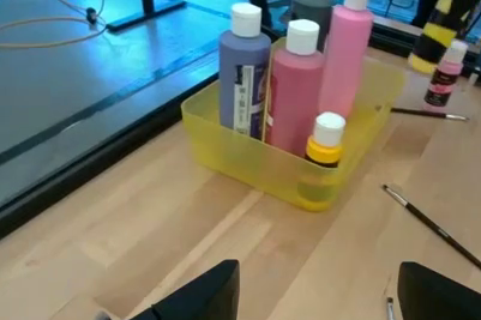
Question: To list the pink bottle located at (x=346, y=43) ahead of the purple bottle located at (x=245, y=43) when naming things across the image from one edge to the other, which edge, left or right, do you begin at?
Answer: right

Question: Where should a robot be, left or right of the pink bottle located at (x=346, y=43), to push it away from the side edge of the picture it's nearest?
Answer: right

